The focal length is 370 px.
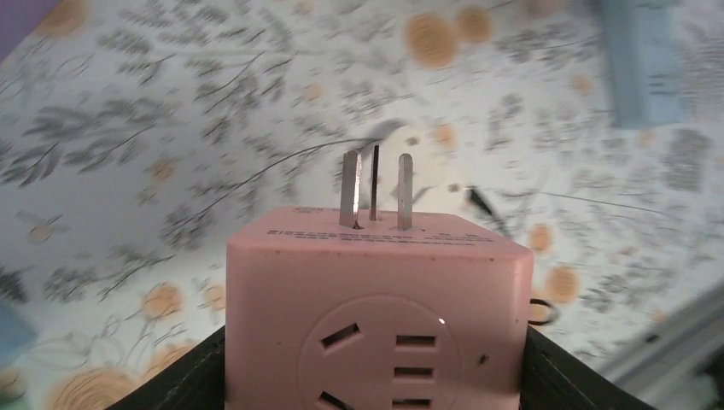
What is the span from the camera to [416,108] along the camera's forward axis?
0.250 m

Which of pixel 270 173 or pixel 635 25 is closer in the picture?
pixel 270 173

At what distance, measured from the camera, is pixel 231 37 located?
216 millimetres

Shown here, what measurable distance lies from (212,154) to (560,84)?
0.263 m

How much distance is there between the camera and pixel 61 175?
0.608 ft

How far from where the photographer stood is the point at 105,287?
0.614ft

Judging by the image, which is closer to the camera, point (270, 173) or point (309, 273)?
point (309, 273)

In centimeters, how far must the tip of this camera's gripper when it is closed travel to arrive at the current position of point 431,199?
14.5

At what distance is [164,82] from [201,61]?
23 millimetres

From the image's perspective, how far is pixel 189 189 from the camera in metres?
0.203

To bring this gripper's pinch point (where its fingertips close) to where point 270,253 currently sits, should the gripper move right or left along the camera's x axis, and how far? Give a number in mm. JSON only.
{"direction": "left", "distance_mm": 19}

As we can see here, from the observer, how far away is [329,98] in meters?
0.232

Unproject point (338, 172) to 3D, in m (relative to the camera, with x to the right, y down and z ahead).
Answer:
(-0.015, -0.019, 0.229)

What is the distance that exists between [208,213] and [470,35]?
21.8cm

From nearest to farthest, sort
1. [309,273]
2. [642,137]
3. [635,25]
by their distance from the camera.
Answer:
[309,273] < [635,25] < [642,137]

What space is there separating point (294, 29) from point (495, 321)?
21.6cm

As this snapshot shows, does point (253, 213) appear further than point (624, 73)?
No

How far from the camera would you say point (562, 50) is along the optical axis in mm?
294

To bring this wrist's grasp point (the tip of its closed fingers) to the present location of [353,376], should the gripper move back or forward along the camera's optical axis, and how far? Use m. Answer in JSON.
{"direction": "back", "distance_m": 0.026}

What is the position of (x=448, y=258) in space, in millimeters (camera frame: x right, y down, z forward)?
(16, 10, 69)

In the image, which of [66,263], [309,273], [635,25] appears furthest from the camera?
[635,25]

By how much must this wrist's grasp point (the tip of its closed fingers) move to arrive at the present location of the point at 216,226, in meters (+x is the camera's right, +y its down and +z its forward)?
(-0.084, -0.022, 0.110)

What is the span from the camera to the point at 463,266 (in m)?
0.069

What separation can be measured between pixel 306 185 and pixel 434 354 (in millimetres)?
165

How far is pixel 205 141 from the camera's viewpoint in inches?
8.16

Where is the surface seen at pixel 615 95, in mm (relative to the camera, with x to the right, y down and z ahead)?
(210, -91, 306)

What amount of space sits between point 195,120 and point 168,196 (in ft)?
0.148
